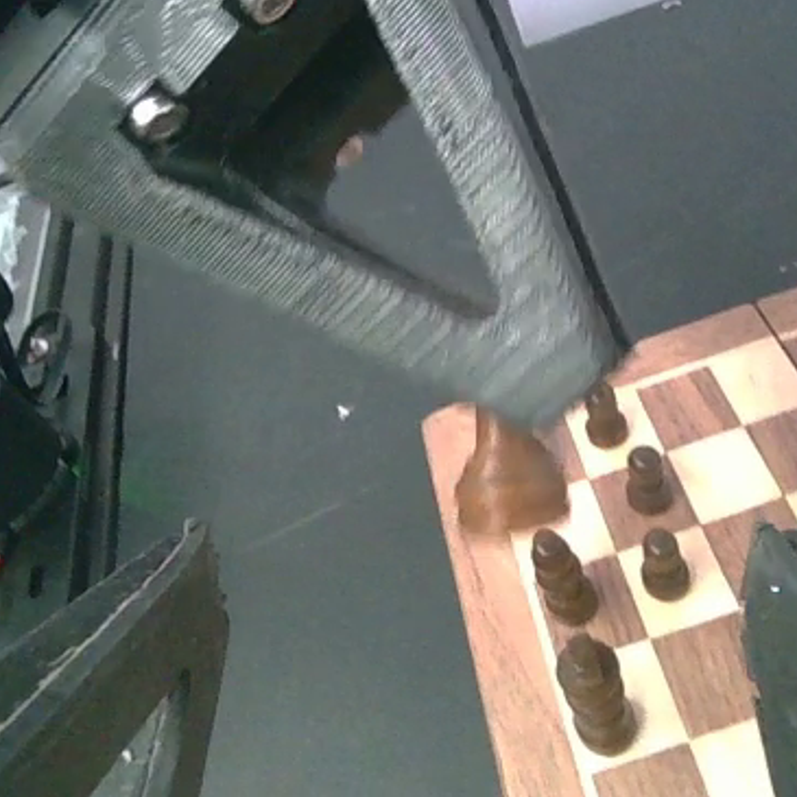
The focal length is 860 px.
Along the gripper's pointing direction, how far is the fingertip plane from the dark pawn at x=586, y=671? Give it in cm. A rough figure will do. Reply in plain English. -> Along the tool axis, the dark pawn at x=586, y=671 sits beyond the tool tip by 8cm.
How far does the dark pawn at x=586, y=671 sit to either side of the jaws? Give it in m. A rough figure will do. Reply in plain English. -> Lining my fingers up with the dark pawn at x=586, y=671 takes a sideways move of 0.03m to the right.
